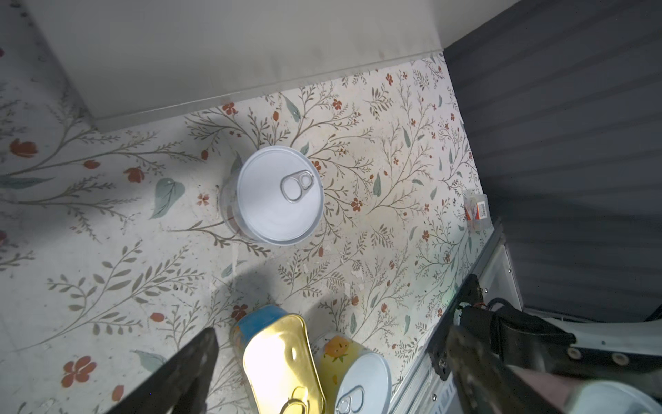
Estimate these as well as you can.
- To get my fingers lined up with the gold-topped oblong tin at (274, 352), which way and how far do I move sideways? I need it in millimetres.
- 44 mm left or so.
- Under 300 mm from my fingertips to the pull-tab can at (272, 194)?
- Yes.
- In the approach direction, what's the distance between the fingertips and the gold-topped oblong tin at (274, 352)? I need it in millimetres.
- 56 mm more.
